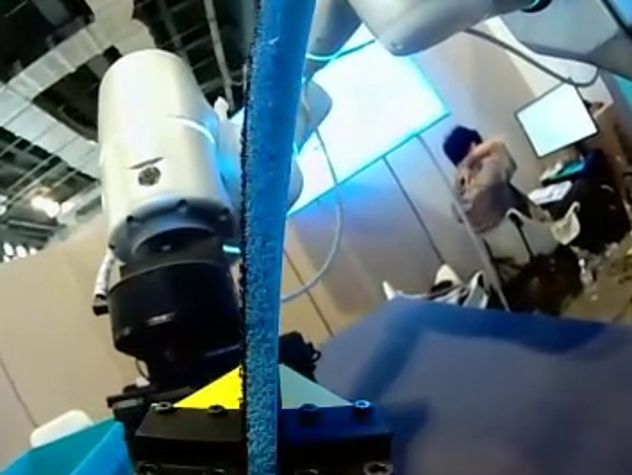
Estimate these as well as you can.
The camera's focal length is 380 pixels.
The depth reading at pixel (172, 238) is 0.23 m.
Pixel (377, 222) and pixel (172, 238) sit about 2.01 m from each other.
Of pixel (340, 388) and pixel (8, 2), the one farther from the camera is pixel (8, 2).
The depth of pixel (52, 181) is 6.48 m.
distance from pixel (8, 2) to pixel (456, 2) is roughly 6.20 m
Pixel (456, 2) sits 0.30 m from the camera.
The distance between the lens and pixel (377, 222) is 2.19 m.
